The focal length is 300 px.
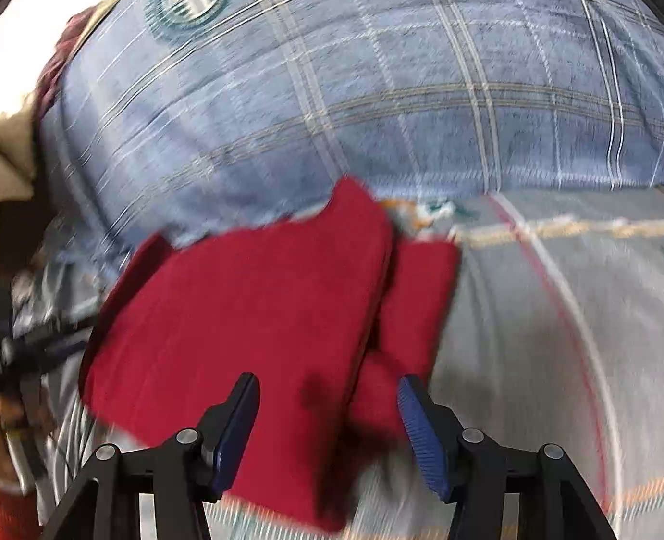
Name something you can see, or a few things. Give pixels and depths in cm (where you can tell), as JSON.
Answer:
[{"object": "red cloth", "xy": [247, 318]}, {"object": "red sleeve", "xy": [7, 524]}, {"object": "bedsheet", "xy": [559, 356], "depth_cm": 11.3}, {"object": "plaid quilt", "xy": [367, 92], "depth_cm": 23.2}]

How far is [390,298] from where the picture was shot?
0.174m

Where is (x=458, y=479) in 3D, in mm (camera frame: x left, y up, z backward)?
(-33, -52, -56)

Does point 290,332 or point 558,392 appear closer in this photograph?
point 558,392

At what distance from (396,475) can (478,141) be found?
10.47 inches

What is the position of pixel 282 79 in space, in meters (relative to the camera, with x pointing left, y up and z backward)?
(0.046, 0.189, -0.244)

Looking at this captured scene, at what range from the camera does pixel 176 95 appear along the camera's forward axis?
271 mm

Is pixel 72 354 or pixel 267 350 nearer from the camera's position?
pixel 267 350

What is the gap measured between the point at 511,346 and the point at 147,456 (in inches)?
6.40

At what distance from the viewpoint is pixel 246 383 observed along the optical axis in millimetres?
99

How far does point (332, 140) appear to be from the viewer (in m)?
0.267

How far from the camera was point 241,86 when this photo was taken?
255mm

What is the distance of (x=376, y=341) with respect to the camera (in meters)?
0.160

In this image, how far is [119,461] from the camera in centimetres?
5.1

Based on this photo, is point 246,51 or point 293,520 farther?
point 246,51

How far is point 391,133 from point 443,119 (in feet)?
0.166

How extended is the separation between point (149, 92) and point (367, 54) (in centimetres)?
27.0

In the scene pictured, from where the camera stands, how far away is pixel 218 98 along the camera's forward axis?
0.266m
